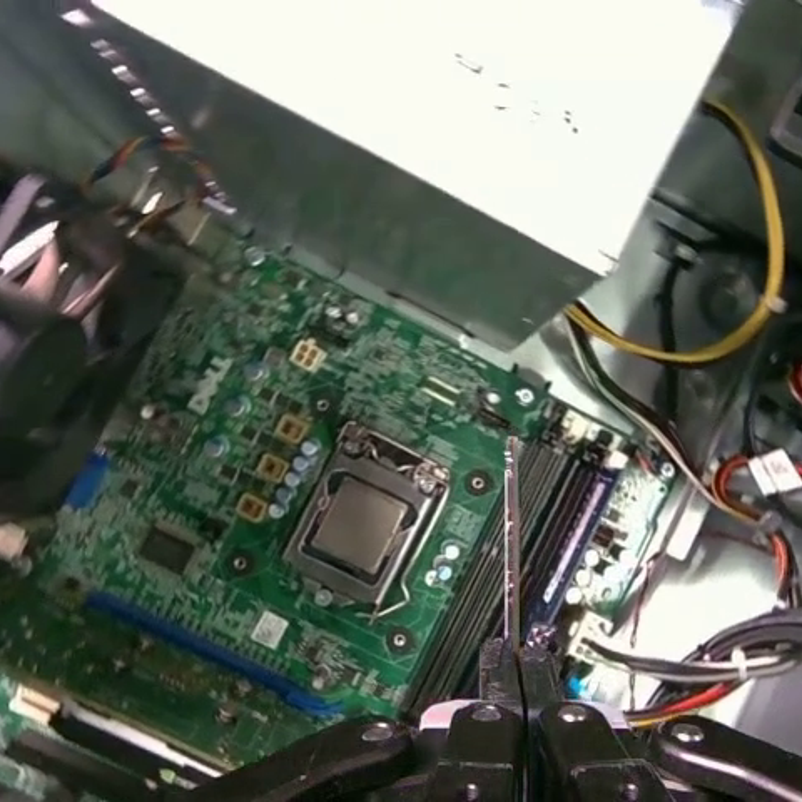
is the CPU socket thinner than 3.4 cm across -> No.
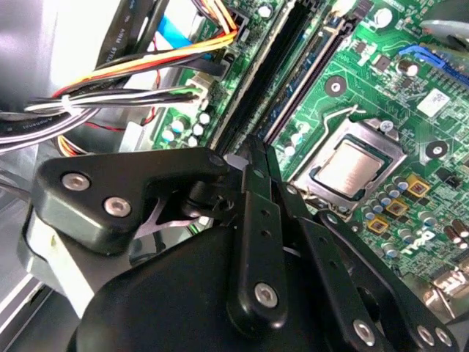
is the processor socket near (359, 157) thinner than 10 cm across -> Yes.
